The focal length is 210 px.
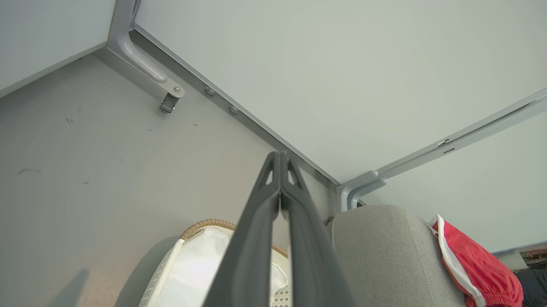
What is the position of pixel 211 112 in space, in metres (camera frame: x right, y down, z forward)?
(-0.234, -0.189, 0.787)

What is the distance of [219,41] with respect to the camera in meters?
0.629

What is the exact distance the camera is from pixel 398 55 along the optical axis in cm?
56.2

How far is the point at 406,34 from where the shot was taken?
52.3 centimetres

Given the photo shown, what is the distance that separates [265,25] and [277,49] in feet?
0.235

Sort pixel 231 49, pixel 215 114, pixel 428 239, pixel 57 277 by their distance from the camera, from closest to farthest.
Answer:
1. pixel 57 277
2. pixel 428 239
3. pixel 231 49
4. pixel 215 114

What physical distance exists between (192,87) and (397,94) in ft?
2.321

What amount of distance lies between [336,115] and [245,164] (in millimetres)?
365

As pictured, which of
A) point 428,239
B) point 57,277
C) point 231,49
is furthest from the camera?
point 231,49

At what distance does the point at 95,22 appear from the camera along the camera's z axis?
1.474ft

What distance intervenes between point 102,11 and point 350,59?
0.626 meters

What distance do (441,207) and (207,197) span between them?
40.90 inches

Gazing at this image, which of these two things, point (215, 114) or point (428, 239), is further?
point (215, 114)

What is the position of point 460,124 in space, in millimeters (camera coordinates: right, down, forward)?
(609, -124, 659)

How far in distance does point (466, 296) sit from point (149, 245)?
0.745 metres

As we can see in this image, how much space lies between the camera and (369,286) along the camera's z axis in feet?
1.670

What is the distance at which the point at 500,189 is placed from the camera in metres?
0.818

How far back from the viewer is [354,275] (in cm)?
55.1

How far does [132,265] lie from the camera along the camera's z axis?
0.424 m

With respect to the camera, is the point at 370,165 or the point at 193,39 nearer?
the point at 193,39

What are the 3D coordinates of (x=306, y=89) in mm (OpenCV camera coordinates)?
(106, -238, 683)

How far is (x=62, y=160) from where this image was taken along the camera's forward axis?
427 millimetres

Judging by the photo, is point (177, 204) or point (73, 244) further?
point (177, 204)
